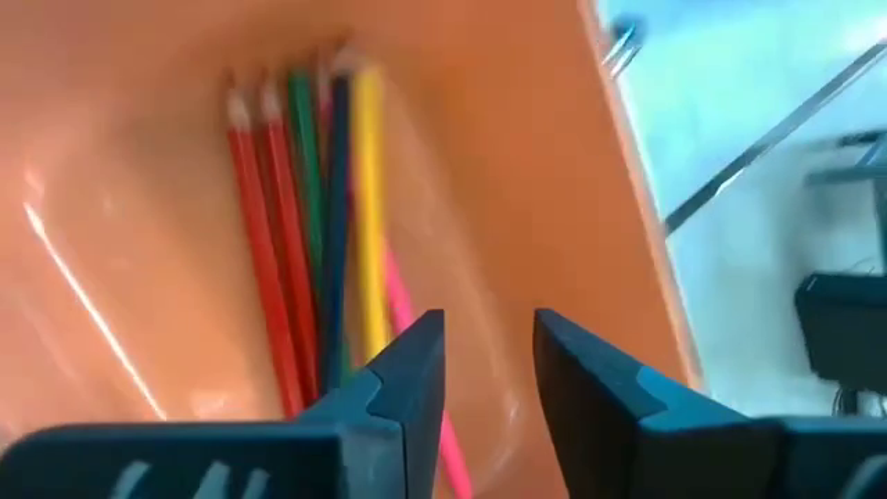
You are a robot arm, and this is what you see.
The forward offset of the yellow pencil from the gripper's fingertips along the gripper's pointing direction is 8 cm.
To be in line with the yellow pencil, the fingertips should slide 4 cm to the left.
Aiming the end effector at the yellow pencil requires, in the camera image, a move up.
